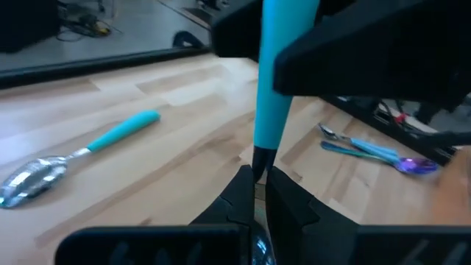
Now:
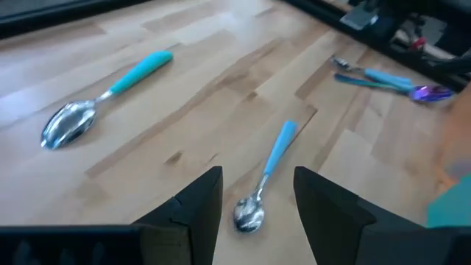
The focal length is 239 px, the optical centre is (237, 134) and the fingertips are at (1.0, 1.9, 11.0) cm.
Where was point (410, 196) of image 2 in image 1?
out of view
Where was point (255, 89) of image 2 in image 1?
[240, 153]
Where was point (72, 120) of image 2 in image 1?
[39, 176]
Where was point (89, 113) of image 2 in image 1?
[58, 170]
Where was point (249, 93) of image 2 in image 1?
[233, 157]
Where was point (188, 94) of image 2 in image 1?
[169, 155]
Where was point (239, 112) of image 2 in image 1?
[221, 175]
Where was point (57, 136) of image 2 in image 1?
[19, 192]
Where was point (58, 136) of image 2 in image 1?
[21, 192]
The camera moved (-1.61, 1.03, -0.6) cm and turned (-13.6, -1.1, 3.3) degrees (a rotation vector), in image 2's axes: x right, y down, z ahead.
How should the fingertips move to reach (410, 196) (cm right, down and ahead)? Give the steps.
In image 1: out of view, so can't triangulate
Estimated depth: about 28.1 cm
Right of the camera: about 20.6 cm
Down from the camera: about 7.3 cm
From the fingertips = (right, down, depth) - fingertips = (20.6, 7.3, 28.1) - (1.0, 1.9, 11.0) = (19.6, 5.4, 17.1) cm
Between the fingers? no
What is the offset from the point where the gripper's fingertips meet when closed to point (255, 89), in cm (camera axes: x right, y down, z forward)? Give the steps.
In image 1: (240, 153)
Lens distortion: small
Without the rotation = (240, 153) rotated by (13.6, 1.1, -3.3) degrees = (244, 96)
Disparity in x = 244 - 255 = -11 px
Pixels from centre = 244 - 237 = 7 px
Depth = (focal length * move right - pixels from centre * move ahead) / disparity = (239 * (-1.61) - 7 * (-0.6)) / (-11) = (-384.79 - (-4.2)) / (-11) = -380.59 / (-11) = 34.6 cm
Right of the camera = (x - centre x) * depth / focal length = (255 - 237) * 34.6 / 239 = 2.6 cm
Down from the camera = (y - centre y) * depth / focal length = (89 - 134) * 34.6 / 239 = -6.5 cm
From the fingertips = (right, down, depth) - fingertips = (2.6, -6.5, 34.6) - (1.0, 1.9, 11.0) = (1.6, -8.4, 23.6) cm
Between the fingers? no
